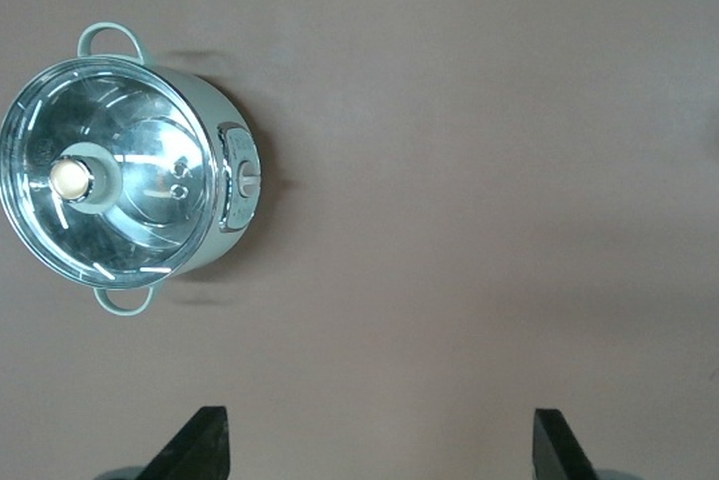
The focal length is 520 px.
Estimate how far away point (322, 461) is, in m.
0.719
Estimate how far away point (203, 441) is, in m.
0.133
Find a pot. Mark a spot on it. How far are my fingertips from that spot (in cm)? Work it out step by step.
Where the fingertips would meet: pixel (380, 437), depth ~ 16.4 cm
Pot: pixel (163, 205), depth ~ 61.7 cm
Ahead = object depth - fingertip depth = 61.7 - 16.4 = 45.3 cm
Right of the fingertips ~ -28.8 cm
Down from the fingertips ~ -10.5 cm
Distance = sqrt(ahead**2 + right**2 + down**2) = sqrt(45.3**2 + (-28.8)**2 + (-10.5)**2) = 54.7 cm
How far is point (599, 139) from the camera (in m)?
0.620
